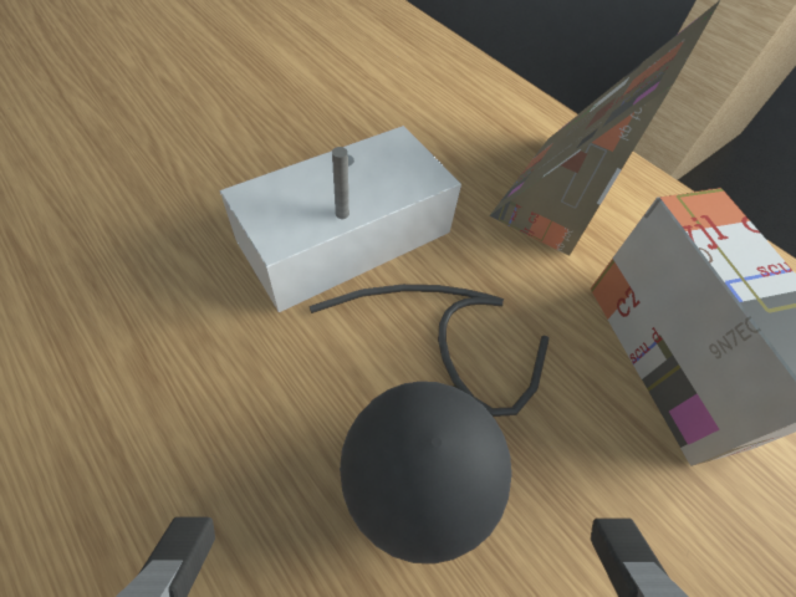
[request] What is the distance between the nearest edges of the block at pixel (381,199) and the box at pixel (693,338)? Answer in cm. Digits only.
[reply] 9.2
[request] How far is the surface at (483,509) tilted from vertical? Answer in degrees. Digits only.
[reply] 40
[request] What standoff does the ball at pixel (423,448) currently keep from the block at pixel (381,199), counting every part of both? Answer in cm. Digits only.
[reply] 8.2
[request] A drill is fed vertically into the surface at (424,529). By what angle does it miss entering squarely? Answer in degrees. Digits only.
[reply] 50
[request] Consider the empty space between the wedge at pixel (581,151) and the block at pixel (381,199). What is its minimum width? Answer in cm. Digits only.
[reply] 3.2
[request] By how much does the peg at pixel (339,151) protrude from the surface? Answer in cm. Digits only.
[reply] 4.0
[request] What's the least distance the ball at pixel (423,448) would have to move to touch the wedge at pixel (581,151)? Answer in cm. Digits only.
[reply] 13.8
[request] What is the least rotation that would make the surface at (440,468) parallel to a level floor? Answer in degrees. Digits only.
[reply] 12
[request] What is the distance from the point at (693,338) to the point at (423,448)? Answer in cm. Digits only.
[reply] 14.0
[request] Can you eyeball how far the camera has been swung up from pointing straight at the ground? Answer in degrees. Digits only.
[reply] 34
